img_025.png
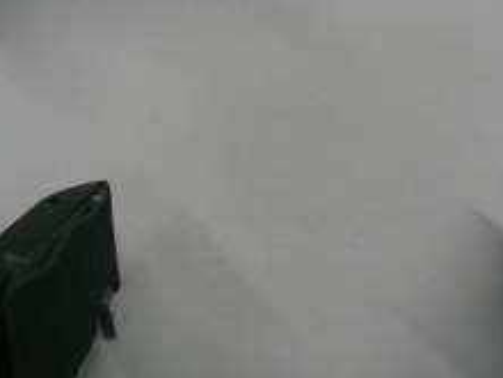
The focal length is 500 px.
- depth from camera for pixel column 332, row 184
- 4.4 in.
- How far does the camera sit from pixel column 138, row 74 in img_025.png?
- 5.1 in.
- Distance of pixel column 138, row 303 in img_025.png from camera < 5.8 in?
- Yes.
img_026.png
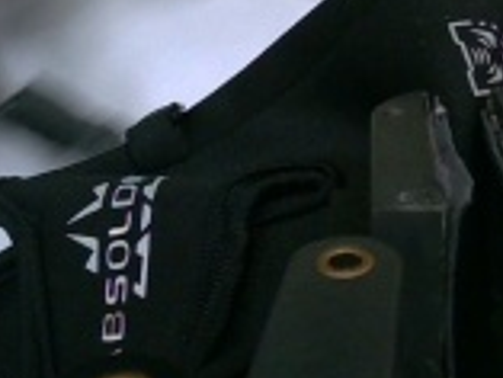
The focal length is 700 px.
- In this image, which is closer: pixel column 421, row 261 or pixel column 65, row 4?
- Pixel column 421, row 261.
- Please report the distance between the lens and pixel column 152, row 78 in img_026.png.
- 11.3 in.
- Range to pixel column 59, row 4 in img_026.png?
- 12.4 in.
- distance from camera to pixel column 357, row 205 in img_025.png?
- 4.3 in.
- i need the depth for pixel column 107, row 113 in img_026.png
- 11.1 in.
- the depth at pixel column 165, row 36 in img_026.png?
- 11.6 in.
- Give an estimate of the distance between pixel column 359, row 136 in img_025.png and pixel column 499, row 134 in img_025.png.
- 1.3 in.
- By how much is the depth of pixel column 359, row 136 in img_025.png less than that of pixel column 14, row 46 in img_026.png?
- 7.5 in.
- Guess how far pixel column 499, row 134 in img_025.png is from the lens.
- 4.6 in.
